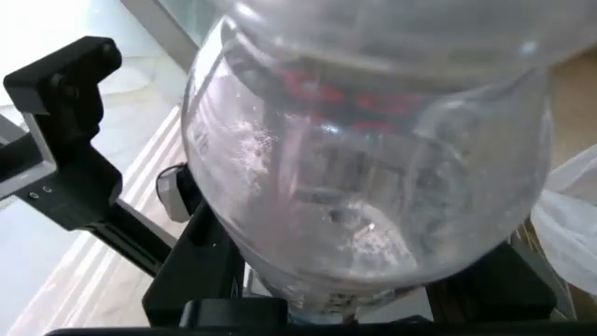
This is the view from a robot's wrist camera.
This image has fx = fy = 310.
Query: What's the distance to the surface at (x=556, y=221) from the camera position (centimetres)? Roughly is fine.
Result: Looks like 46cm.
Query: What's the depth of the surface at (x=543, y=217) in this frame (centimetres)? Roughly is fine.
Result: It's roughly 47cm from the lens.
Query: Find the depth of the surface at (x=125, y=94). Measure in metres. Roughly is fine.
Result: About 1.29m.
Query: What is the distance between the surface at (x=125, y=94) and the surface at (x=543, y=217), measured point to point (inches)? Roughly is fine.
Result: It comes to 57in.
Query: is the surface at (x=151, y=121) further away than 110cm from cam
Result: Yes
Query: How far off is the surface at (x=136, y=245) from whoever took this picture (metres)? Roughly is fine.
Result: It's roughly 0.34m from the lens.
